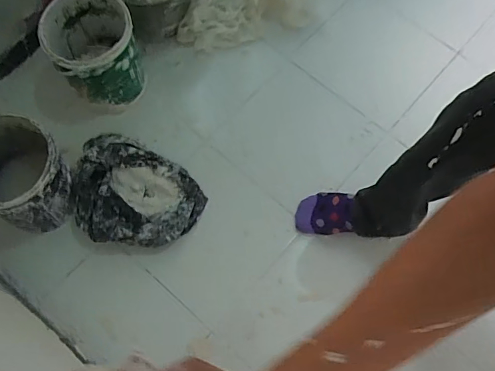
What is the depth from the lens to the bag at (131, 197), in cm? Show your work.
Edges: (71, 199), (208, 199)
Real size across the line of sight: about 29.1 cm
Size in pixels = 208 - 71 = 137 px
Focal length: about 420 px
Distance = focal length * real size / size in pixels = 420 * 29.1 / 137 = 89.2 cm
